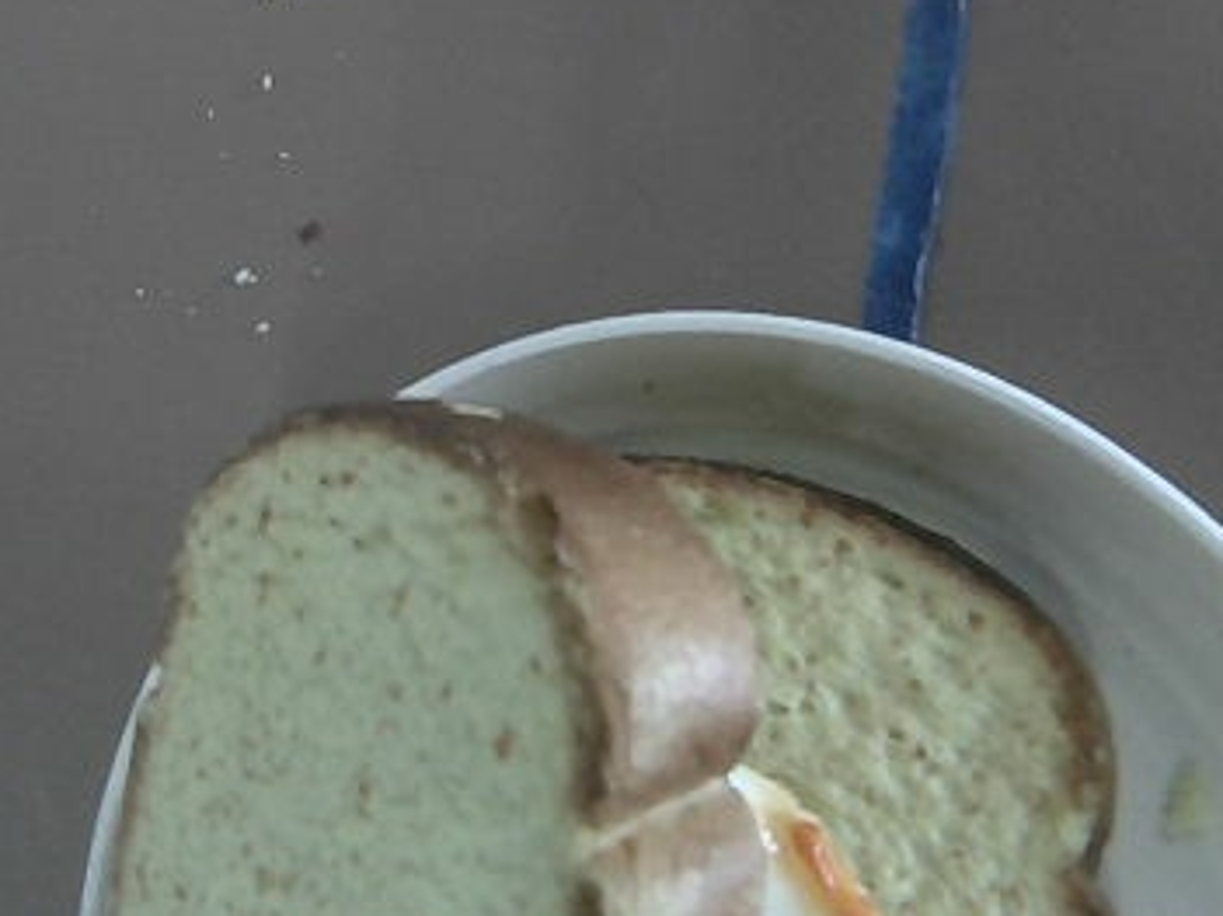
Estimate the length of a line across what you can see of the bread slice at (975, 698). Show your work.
Real size ≈ 4.0 cm
Edge pixels: (813, 807), (1065, 638)
Size in pixels = √((1065 − 813)² + (807 − 638)²) = 303 px
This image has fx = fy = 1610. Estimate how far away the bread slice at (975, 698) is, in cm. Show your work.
Distance from the camera = focal length × real size / size in pixels = 1610 × 4.0 / 303 = 21.3 cm
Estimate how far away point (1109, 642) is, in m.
0.209
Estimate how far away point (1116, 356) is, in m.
0.230
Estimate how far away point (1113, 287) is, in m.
0.232
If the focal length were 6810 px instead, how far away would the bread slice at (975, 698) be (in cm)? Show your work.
Distance from the camera = focal length × real size / size in pixels = 6810 × 4.0 / 303 = 89.9 cm
